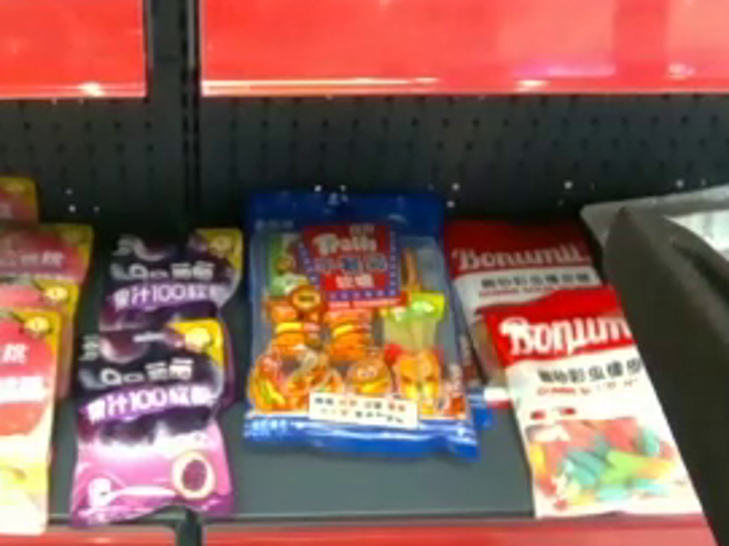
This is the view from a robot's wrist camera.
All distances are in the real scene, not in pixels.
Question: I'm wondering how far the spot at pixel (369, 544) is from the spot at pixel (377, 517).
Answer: around 19 mm

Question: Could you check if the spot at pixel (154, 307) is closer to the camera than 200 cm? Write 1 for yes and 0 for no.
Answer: 1

